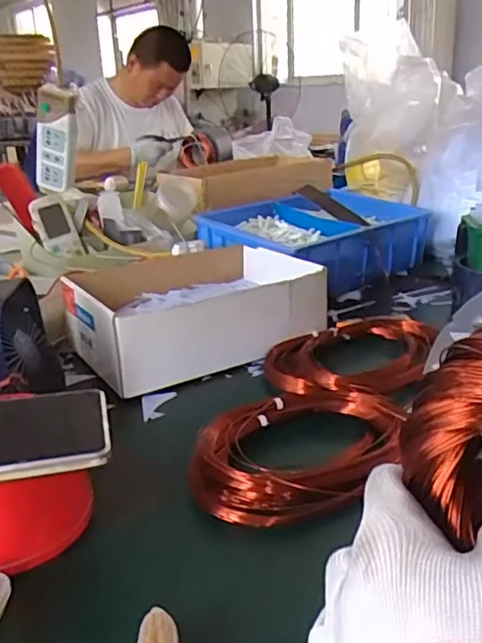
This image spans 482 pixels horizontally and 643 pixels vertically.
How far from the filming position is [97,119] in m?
2.155

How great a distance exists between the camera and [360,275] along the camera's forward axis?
0.793 m

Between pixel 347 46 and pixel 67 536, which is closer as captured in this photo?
pixel 67 536

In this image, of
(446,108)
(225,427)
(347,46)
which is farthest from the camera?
(347,46)

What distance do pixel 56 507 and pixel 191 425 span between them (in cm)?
20.6

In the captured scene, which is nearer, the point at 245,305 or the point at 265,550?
the point at 265,550

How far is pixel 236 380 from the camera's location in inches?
22.84

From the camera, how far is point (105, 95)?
216.0 centimetres

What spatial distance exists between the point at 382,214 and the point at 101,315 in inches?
21.22

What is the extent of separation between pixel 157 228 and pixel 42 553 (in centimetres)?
53.8

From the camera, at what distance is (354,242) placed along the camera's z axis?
2.504 ft

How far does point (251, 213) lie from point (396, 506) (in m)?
0.698

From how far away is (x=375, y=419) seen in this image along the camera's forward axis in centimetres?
45.8

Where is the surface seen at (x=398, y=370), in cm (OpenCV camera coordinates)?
(14.4, 4.5, 54.0)

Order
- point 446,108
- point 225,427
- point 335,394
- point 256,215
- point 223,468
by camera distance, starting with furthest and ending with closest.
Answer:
point 446,108 → point 256,215 → point 335,394 → point 225,427 → point 223,468

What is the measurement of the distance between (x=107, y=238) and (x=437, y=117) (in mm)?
644

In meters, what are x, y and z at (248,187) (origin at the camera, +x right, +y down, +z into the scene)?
(0.012, -0.220, 0.955)

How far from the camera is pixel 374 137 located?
1096mm

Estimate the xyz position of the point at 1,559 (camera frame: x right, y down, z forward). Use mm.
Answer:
(-135, 134, 341)

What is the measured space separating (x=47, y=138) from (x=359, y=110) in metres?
0.544

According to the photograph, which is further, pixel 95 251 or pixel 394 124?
pixel 394 124

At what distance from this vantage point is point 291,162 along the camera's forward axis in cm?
99.1

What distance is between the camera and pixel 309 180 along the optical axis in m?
0.999
